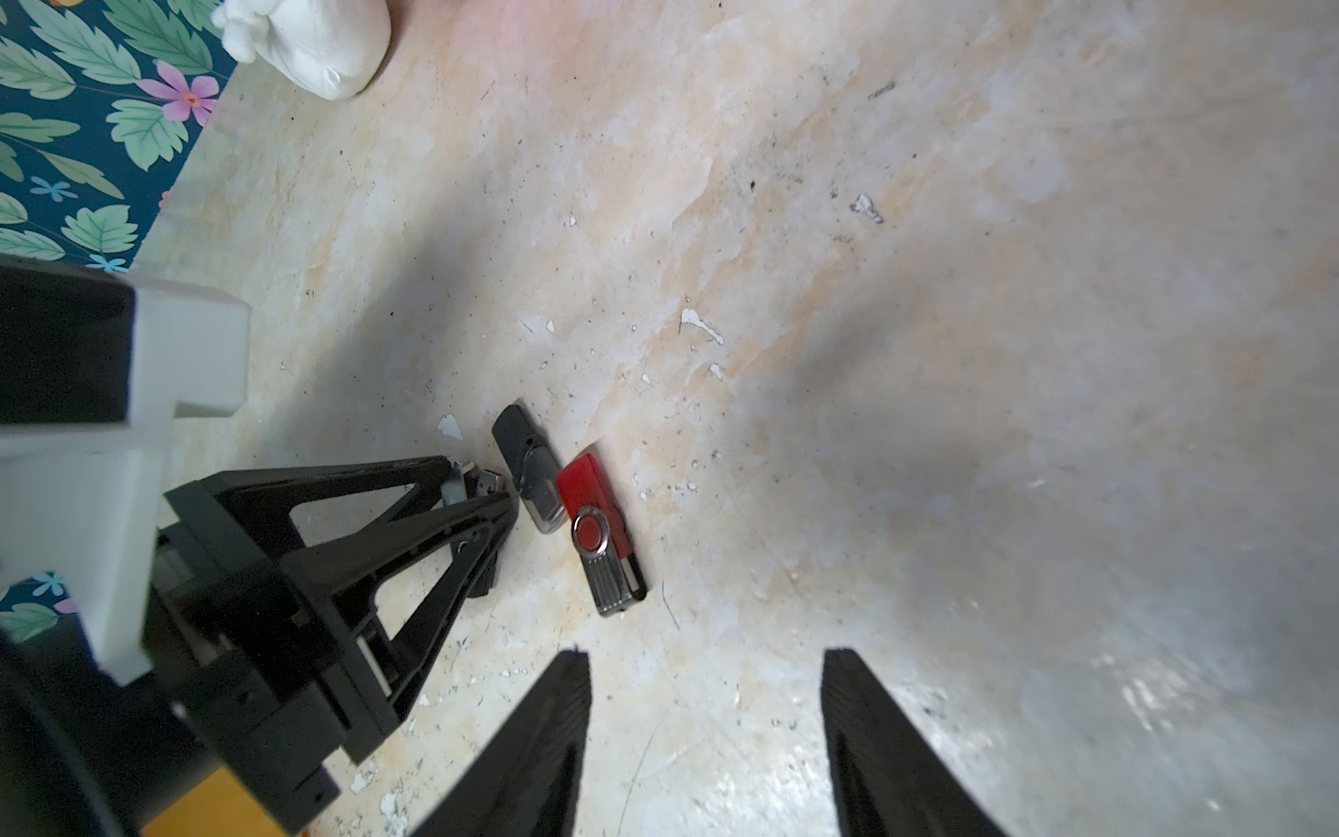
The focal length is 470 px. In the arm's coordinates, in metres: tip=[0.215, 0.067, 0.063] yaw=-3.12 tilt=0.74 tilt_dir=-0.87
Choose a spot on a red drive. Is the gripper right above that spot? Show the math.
Red drive: pixel (602, 542)
Going straight down, the gripper lands at: (794, 604)
Gap right in the image ~ -0.068 m
Gap up in the image ~ 0.012 m
Image right, in the arm's axes = (cos(yaw), sin(yaw)) = (cos(-3.12), sin(-3.12)) = (-1.000, -0.022)
Image up, in the arm's axes = (-sin(yaw), cos(yaw)) = (0.022, -1.000)
Move = gap right * image right + gap up * image up = -0.068 * (-1.000, -0.022) + 0.012 * (0.022, -1.000) = (0.068, -0.011) m
Goal = tip + move = (0.215, 0.067) + (0.068, -0.011) = (0.283, 0.056) m
Distance to move = sqrt(0.068**2 + (-0.011)**2) = 0.069 m
Lined up (within 0.02 m)? 0.069 >= 0.02, so no
